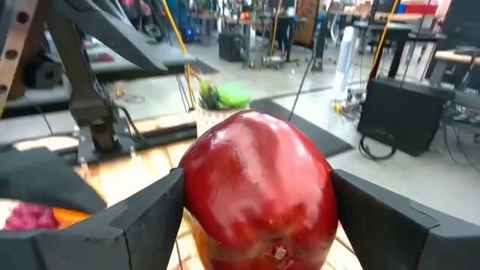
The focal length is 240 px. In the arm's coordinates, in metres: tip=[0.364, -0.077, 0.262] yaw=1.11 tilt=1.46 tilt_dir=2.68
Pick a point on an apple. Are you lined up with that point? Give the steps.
Apple: at (255, 187)
Where the gripper would land if lowered vertically: (261, 177)
Gap right in the picture ~ -0.005 m
Gap up in the picture ~ -0.018 m
Picture right, in the arm's axes = (cos(yaw), sin(yaw)) = (cos(1.11), sin(1.11)) = (0.445, 0.896)
Picture up, in the arm's axes = (-sin(yaw), cos(yaw)) = (-0.896, 0.445)
Move = gap right * picture right + gap up * picture up = -0.005 * (0.445, 0.896) + (-0.018) * (-0.896, 0.445) = (0.014, -0.012) m
New position = tip + move = (0.364, -0.077) + (0.014, -0.012) = (0.378, -0.089) m
Distance to move = sqrt(0.014**2 + (-0.012)**2) = 0.018 m
Lined up (within 0.02 m)? 0.018 < 0.02, so yes
